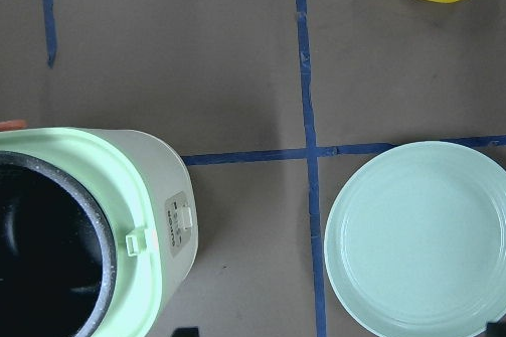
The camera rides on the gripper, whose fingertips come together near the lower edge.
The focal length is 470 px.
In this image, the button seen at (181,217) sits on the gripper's left.
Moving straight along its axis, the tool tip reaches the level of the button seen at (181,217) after 22 centimetres.
